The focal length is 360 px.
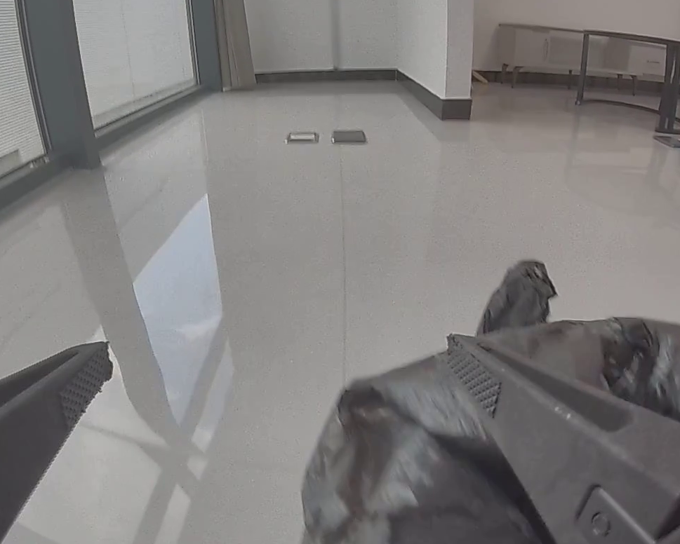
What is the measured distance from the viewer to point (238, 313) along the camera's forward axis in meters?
0.528

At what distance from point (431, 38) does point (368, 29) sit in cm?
98.1

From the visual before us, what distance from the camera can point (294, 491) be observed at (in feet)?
1.119

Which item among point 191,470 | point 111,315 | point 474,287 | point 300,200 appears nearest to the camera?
point 191,470

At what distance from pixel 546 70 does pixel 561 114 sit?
0.985m

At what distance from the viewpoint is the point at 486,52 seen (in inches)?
88.84

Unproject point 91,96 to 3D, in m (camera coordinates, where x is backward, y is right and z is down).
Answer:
(-1.050, -0.935, -0.626)

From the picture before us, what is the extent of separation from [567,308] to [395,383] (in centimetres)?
50.6

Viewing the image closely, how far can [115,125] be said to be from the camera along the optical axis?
3.814 feet

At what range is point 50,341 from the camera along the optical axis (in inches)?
16.82

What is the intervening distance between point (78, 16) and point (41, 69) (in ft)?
1.105

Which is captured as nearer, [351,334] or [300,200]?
[351,334]

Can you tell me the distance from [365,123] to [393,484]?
1.431 meters

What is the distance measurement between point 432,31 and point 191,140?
1.194 metres

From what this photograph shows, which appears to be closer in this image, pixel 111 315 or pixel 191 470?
pixel 191 470

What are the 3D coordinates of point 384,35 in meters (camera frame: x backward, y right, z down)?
(-2.210, 0.381, -1.615)

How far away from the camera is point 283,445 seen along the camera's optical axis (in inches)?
14.83

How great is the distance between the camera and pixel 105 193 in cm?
82.1

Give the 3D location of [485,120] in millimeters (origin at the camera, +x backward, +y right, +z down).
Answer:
(-1459, 651, -614)

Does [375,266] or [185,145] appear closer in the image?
[375,266]

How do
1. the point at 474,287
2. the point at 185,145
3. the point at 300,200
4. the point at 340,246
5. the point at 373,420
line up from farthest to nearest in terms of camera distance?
the point at 185,145
the point at 300,200
the point at 340,246
the point at 474,287
the point at 373,420

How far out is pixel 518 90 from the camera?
209.4 cm

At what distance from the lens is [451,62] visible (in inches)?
52.19
